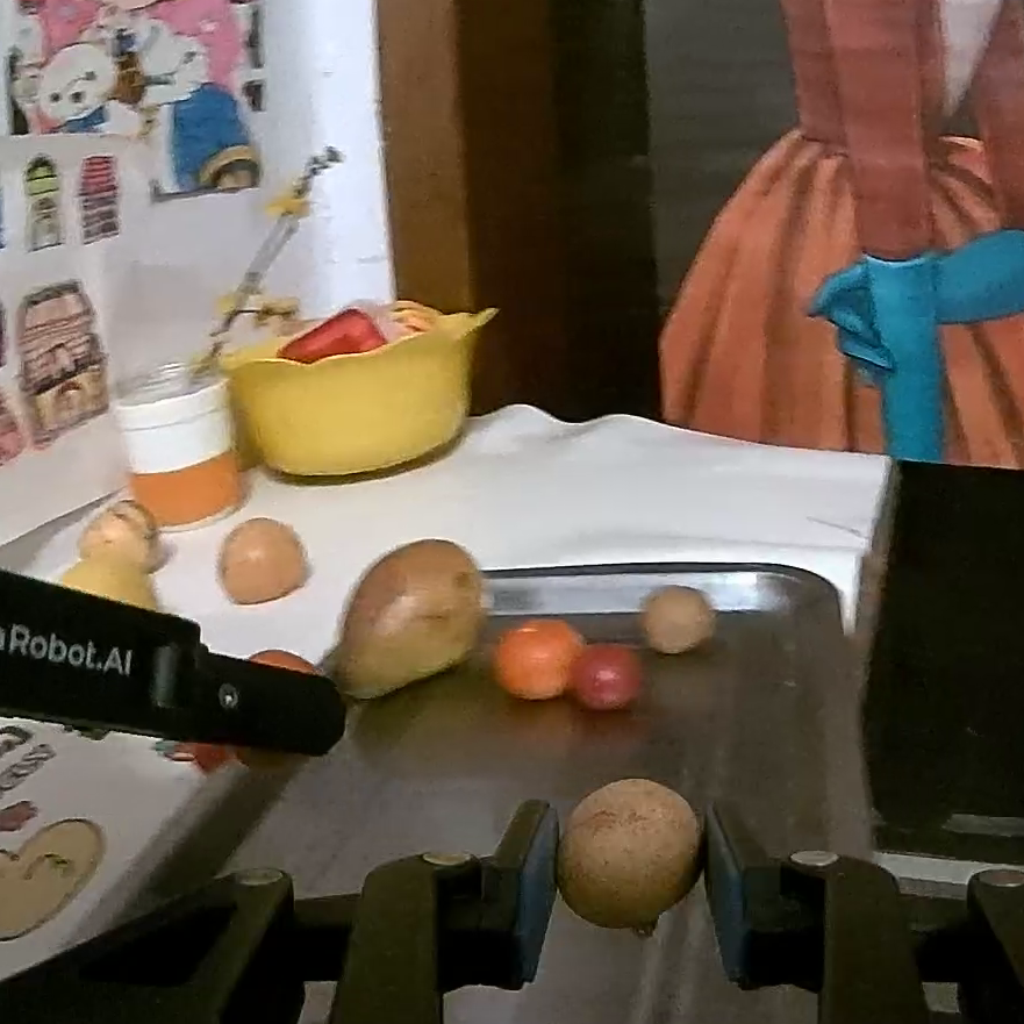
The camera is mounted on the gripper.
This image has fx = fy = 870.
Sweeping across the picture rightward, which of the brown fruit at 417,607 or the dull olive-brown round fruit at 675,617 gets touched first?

the brown fruit

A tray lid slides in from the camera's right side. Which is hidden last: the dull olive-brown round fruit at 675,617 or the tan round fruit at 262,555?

the tan round fruit

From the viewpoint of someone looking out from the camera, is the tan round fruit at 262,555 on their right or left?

left

